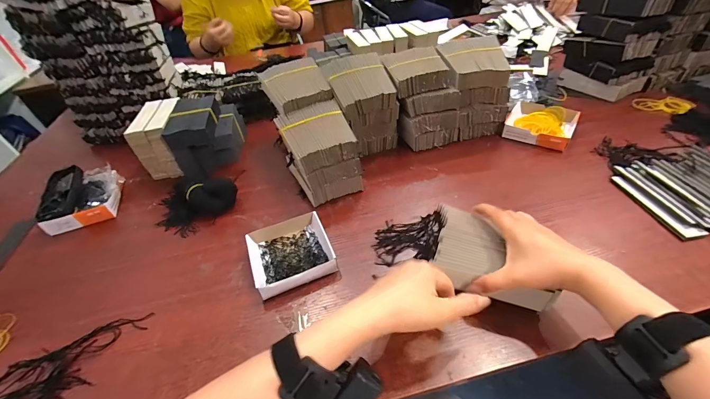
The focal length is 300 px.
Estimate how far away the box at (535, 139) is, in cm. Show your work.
Edges: (507, 116), (574, 132)
True size ≈ 13.6 cm
Size in the image = sqrt((574 - 507)^2 + (132 - 116)^2) = 69 px
Depth = focal length * true size / size in the image = 300 * 13.6 / 69 = 59.1 cm
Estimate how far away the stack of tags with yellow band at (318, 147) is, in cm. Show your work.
Edges: (308, 105), (338, 197)
True size ≈ 16.0 cm
Size in the image = sqrt((338 - 308)^2 + (197 - 105)^2) = 97 px
Depth = focal length * true size / size in the image = 300 * 16.0 / 97 = 49.5 cm
